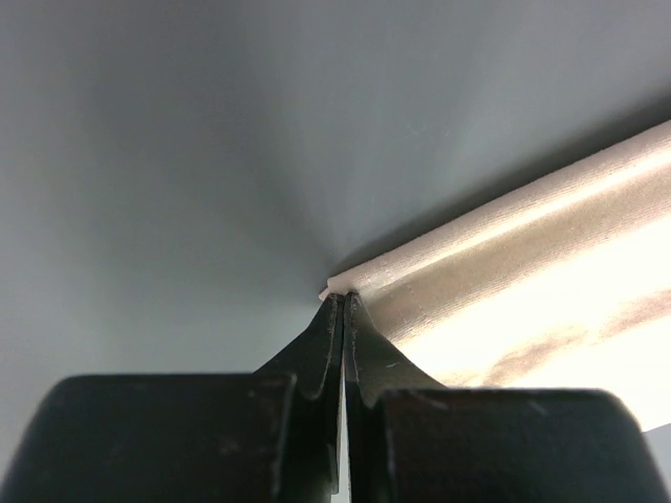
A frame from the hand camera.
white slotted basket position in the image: Not in frame.
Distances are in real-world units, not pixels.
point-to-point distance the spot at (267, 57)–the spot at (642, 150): 113 mm.
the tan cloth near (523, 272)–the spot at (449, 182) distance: 47 mm.
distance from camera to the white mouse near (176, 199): Not in the image.
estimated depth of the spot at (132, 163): 109 mm.
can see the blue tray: No.
